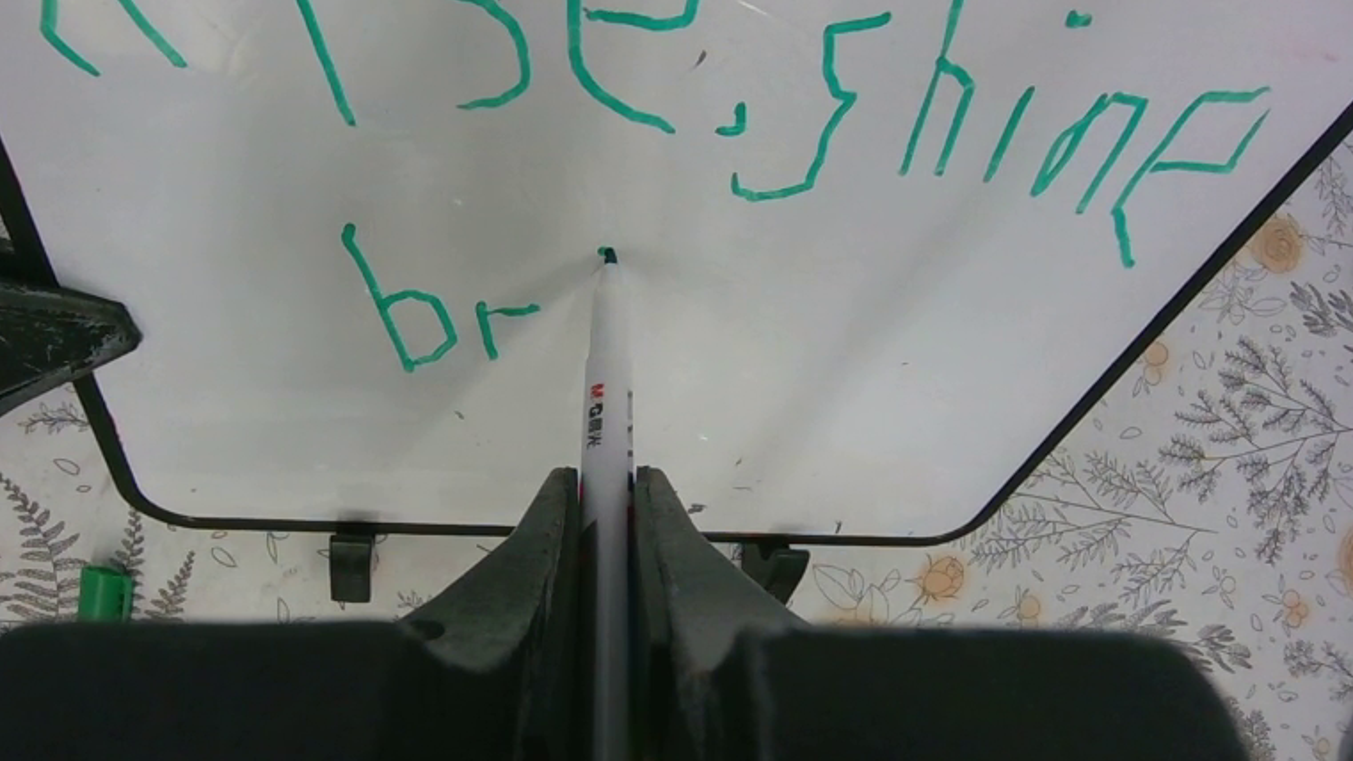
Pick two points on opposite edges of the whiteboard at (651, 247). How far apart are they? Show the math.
Actual size ≈ 28.9 cm
Endpoints: (45, 247), (1218, 247)
Size in pixels = 1218 - 45 = 1173 px
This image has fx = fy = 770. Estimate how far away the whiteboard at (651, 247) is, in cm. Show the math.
Distance from the camera = focal length × actual size / size in pixels = 770 × 28.9 / 1173 = 19.0 cm
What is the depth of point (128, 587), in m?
0.258
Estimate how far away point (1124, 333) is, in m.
0.224
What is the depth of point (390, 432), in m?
0.225
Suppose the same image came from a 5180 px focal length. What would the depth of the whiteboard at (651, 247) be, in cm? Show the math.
Distance from the camera = focal length × actual size / size in pixels = 5180 × 28.9 / 1173 = 127.6 cm
